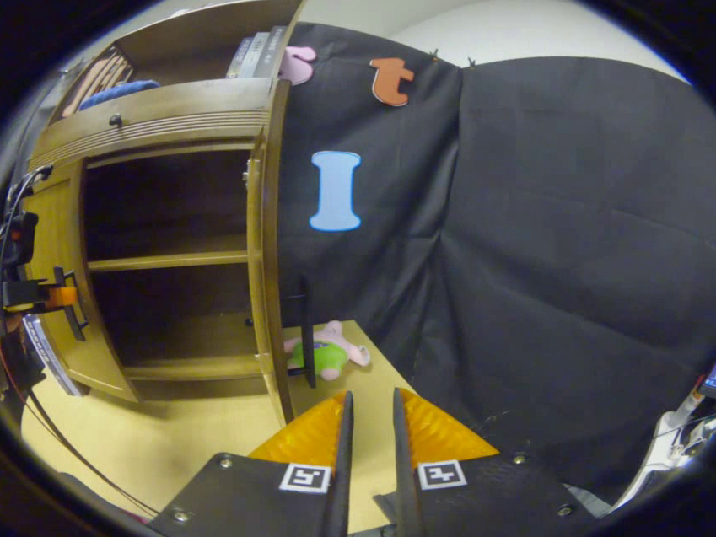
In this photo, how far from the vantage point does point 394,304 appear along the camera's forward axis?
1.076 meters

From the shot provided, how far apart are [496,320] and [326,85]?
1087 millimetres

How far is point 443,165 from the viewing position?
0.912 m

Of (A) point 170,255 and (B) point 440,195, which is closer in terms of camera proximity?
(A) point 170,255

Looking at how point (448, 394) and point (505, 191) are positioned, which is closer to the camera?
point (505, 191)

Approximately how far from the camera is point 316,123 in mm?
784

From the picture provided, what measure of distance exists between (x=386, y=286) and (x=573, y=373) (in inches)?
30.19

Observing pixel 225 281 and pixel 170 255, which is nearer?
pixel 170 255

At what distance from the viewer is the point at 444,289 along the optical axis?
3.482ft

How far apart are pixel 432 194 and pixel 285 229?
0.551 m

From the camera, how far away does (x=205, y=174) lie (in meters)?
0.598

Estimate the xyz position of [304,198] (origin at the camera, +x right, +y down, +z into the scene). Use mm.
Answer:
(-181, -267, 862)

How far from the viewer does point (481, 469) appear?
0.055 metres

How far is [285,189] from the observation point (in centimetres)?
83.9

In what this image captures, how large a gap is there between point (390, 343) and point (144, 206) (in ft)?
3.693

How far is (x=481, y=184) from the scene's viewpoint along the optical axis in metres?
0.794

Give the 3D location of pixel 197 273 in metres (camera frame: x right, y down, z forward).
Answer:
(-0.506, 0.012, 0.741)

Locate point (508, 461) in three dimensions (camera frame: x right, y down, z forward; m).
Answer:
(0.049, 0.071, 0.055)

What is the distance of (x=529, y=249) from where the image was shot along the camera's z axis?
0.654 m

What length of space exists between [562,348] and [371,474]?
0.603m

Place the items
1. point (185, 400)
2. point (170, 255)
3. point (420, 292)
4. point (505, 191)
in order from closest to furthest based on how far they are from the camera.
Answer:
point (170, 255), point (185, 400), point (505, 191), point (420, 292)

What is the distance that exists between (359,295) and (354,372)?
39.2cm

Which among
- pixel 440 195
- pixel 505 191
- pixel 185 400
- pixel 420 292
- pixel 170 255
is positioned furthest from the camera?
pixel 420 292
